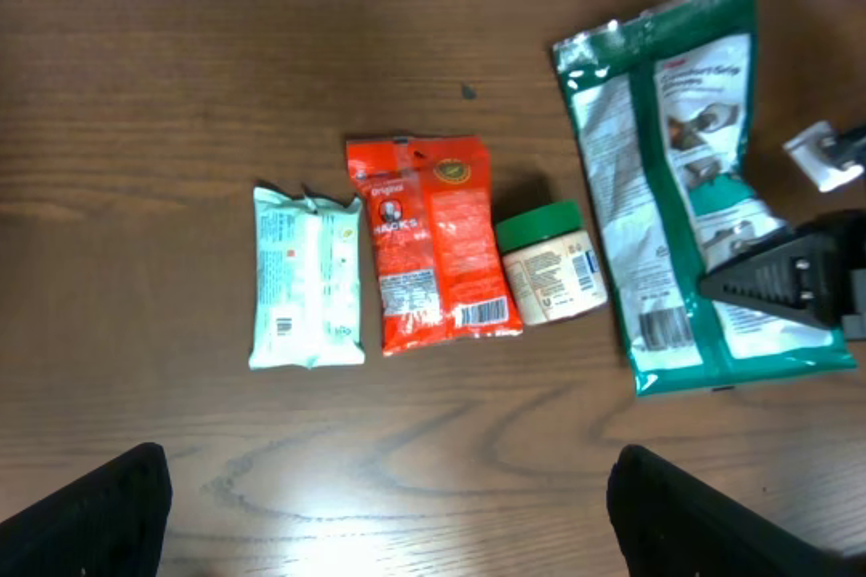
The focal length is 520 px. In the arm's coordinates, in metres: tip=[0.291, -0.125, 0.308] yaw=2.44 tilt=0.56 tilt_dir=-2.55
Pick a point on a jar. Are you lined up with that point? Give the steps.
Jar: pixel (550, 263)
Where the gripper would land: (312, 365)
Offset right in the image ≈ 0.165 m
Offset up in the image ≈ 0.076 m
Image right, in the arm's axes = (cos(yaw), sin(yaw)) = (cos(2.44), sin(2.44)) = (-0.764, 0.645)
Image up, in the arm's axes = (-sin(yaw), cos(yaw)) = (-0.645, -0.764)
Move = offset right × image right + offset up × image up = 0.165 × (-0.764, 0.645) + 0.076 × (-0.645, -0.764) = (-0.175, 0.048) m
New position = tip + move = (0.291, -0.125) + (-0.175, 0.048) = (0.116, -0.077) m
Distance to move = √((-0.175)² + 0.048²) = 0.181 m
Lined up (within 0.02 m)? 0.181 ≥ 0.02, so no
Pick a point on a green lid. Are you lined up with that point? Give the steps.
Green lid: pixel (550, 221)
Where the gripper would land: (312, 365)
Offset right in the image ≈ 0.164 m
Offset up in the image ≈ 0.106 m
Image right, in the arm's axes = (cos(yaw), sin(yaw)) = (cos(2.44), sin(2.44)) = (-0.764, 0.645)
Image up, in the arm's axes = (-sin(yaw), cos(yaw)) = (-0.645, -0.764)
Move = offset right × image right + offset up × image up = 0.164 × (-0.764, 0.645) + 0.106 × (-0.645, -0.764) = (-0.194, 0.025) m
New position = tip + move = (0.291, -0.125) + (-0.194, 0.025) = (0.097, -0.100) m
Distance to move = √((-0.194)² + 0.025²) = 0.196 m
Lined up (within 0.02 m)? 0.196 ≥ 0.02, so no
